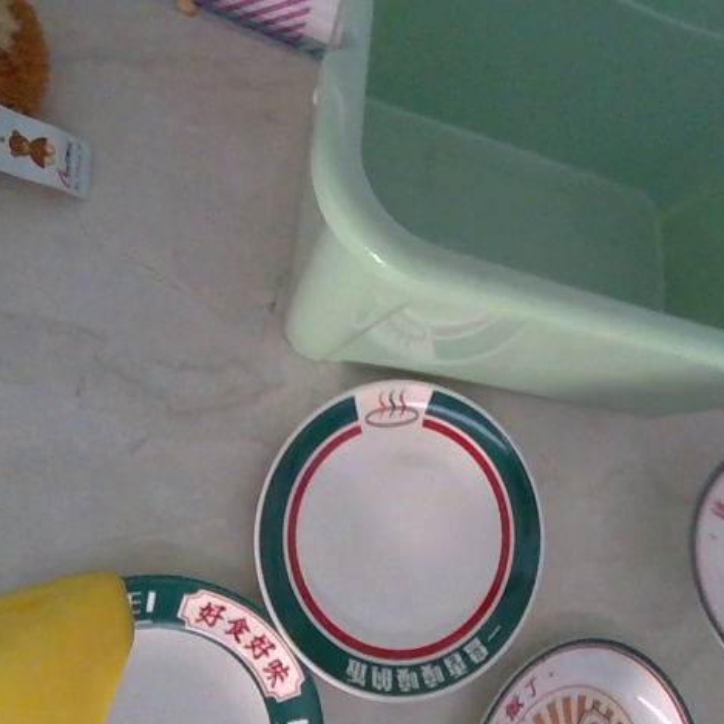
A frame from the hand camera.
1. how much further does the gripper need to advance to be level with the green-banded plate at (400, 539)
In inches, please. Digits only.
8.6
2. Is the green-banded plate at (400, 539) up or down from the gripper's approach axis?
down
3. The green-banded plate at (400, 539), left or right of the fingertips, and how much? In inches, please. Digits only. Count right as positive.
-0.7
